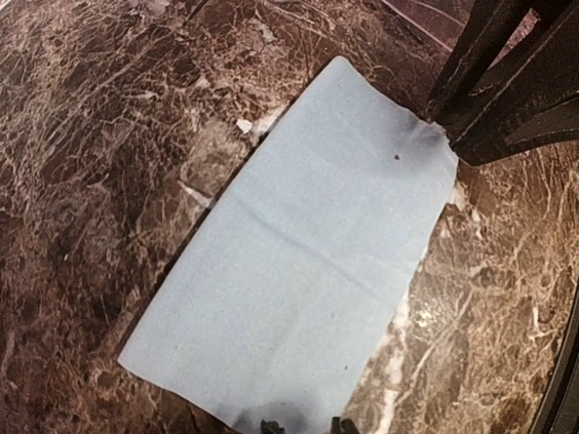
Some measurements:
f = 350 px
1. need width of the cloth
7.0 cm.
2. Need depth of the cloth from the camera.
11.5 cm.
